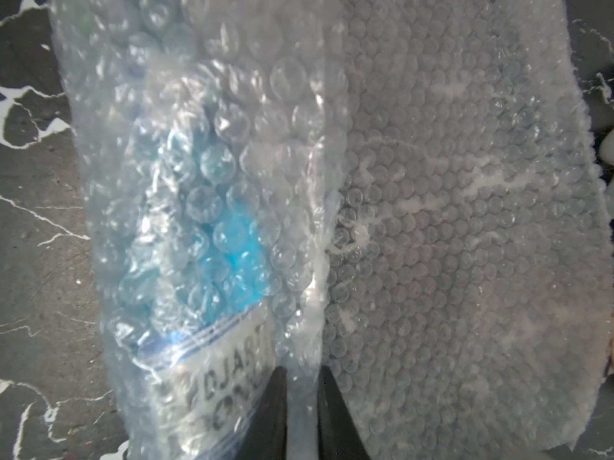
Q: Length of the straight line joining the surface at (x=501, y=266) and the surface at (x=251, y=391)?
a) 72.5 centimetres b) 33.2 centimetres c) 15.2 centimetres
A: c
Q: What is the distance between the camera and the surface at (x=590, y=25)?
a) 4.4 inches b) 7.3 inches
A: b
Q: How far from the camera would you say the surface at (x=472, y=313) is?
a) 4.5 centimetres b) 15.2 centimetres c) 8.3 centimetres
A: b
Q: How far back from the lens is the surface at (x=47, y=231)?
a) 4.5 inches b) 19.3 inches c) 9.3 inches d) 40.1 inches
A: a
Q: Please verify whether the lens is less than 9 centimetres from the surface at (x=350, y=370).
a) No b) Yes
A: a
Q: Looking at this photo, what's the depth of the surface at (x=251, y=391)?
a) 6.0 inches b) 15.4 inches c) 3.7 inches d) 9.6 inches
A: c
